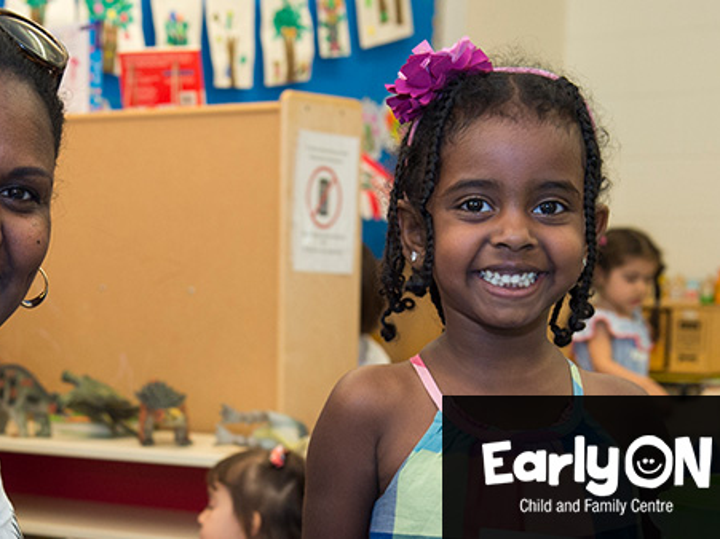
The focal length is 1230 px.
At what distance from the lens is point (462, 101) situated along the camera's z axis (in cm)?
158

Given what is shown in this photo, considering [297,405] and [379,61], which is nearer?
[297,405]

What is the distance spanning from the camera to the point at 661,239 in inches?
302

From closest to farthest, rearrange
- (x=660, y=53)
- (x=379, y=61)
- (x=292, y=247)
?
(x=292, y=247) → (x=379, y=61) → (x=660, y=53)

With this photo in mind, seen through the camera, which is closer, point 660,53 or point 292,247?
point 292,247

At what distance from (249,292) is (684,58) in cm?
494

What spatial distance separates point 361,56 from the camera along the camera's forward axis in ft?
19.6

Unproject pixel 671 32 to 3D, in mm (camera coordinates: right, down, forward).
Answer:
(1836, -1415, 7680)

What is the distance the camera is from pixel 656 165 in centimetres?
771

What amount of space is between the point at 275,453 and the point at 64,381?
47.1 inches

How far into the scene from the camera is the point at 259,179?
3.40 metres

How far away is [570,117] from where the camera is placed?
1579 millimetres

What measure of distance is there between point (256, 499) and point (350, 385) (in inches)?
45.9

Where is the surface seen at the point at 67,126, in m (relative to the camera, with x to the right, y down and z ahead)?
(-0.88, -0.43, 3.67)

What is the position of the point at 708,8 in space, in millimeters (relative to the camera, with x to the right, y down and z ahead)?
(2018, -1531, 7579)

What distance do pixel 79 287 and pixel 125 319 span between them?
0.20 meters

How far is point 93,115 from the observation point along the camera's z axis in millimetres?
3677

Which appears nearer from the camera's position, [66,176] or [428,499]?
[428,499]

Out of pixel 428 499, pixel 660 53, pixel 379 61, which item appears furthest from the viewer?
pixel 660 53

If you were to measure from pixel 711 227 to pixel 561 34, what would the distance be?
151cm

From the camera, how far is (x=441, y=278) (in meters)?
1.53

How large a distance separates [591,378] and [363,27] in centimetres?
445

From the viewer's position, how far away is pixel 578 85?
1681 millimetres
